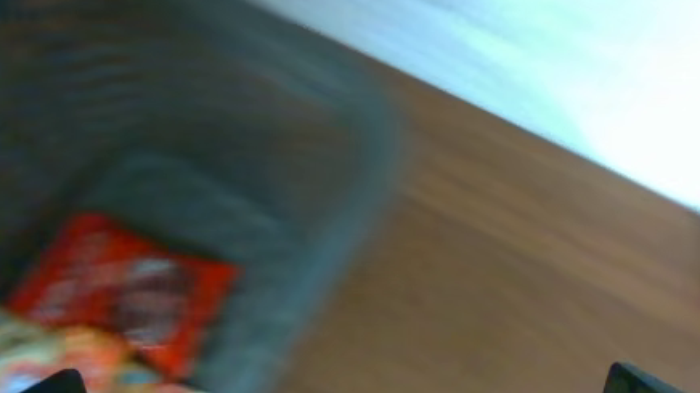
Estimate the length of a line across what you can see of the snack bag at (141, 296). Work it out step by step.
True span ≈ 16.1 cm
Endpoints: (44, 255), (206, 325)
Apparent span = √((206 - 44)² + (325 - 255)²) = 176 px
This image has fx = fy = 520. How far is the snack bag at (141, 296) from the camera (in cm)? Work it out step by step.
Distance from the camera = focal length × true span / apparent span = 520 × 16.1 / 176 = 47.6 cm
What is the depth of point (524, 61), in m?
0.561
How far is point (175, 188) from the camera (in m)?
0.531
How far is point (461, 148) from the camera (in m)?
0.625
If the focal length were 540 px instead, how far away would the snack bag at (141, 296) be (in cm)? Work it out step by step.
Distance from the camera = focal length × true span / apparent span = 540 × 16.1 / 176 = 49.4 cm
